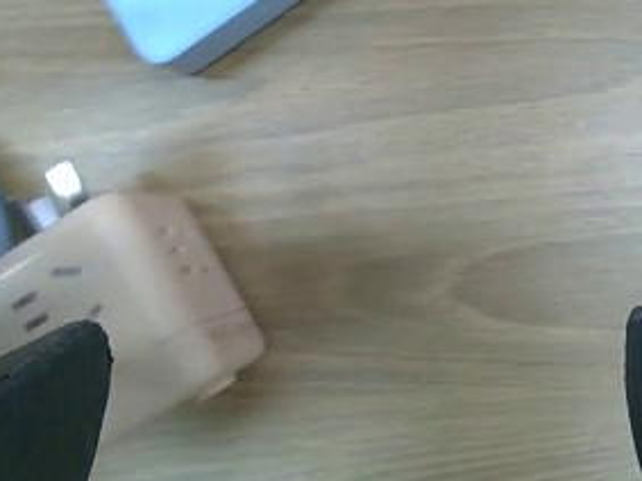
Between the spot at x=85, y=350 and the spot at x=318, y=429, the one that lies farther from the camera is the spot at x=318, y=429.
Between the spot at x=212, y=357 and the spot at x=196, y=87, the one that lies farther from the camera is the spot at x=196, y=87.
Seen from the camera, the spot at x=114, y=30 lies at a depth of 296 mm.
The spot at x=618, y=164 and the spot at x=196, y=87 are 134 mm apart.
Seen from the camera, the spot at x=475, y=91 lies at a depth of 273 mm.
The scene depth at the spot at x=618, y=164 is 264 mm.
The spot at x=85, y=350 and the spot at x=212, y=357 sit about 88 mm from each other.
